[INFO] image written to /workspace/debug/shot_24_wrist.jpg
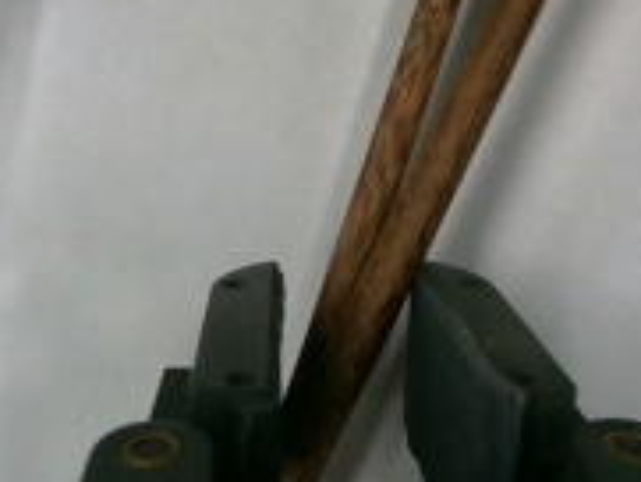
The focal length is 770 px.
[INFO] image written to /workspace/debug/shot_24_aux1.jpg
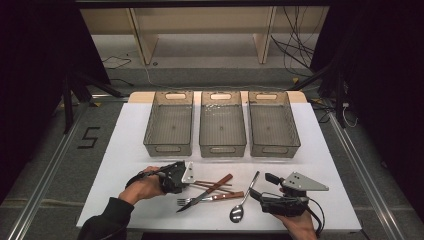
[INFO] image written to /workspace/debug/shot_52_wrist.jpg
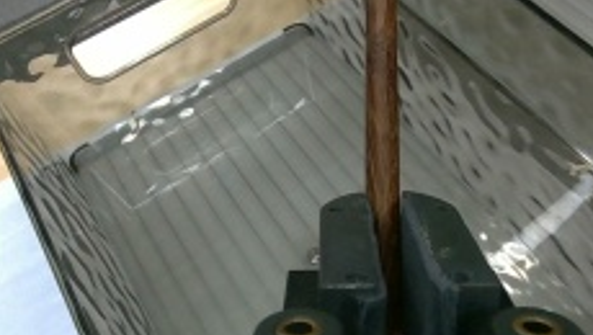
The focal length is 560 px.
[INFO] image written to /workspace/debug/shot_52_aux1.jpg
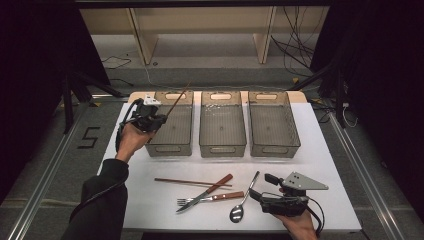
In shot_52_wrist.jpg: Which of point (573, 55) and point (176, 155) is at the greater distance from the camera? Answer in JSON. {"estimate": "point (176, 155)"}
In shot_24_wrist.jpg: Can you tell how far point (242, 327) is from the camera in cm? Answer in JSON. {"estimate_cm": 8.3}
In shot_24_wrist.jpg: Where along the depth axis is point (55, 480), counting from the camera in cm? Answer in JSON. {"estimate_cm": 12.7}
